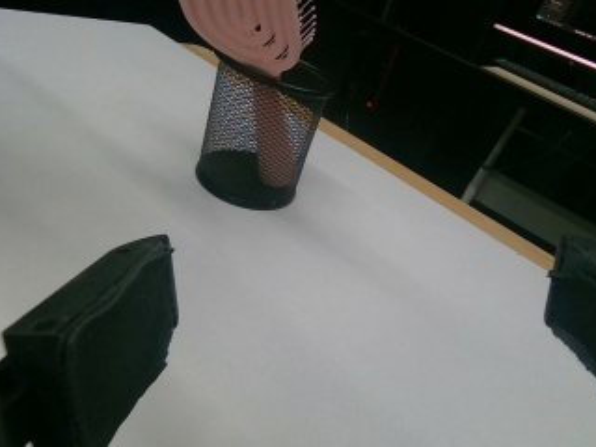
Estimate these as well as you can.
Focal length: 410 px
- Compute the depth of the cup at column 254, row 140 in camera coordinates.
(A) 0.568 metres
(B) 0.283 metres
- (B)
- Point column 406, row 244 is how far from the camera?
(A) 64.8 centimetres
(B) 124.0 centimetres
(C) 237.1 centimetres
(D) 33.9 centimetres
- (D)
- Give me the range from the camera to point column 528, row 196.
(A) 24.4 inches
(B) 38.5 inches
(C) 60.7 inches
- (C)
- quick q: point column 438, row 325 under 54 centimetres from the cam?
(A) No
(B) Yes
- (B)
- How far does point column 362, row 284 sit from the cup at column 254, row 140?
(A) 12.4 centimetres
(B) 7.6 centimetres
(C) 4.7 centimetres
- (A)
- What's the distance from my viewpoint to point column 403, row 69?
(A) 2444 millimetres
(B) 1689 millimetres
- (B)
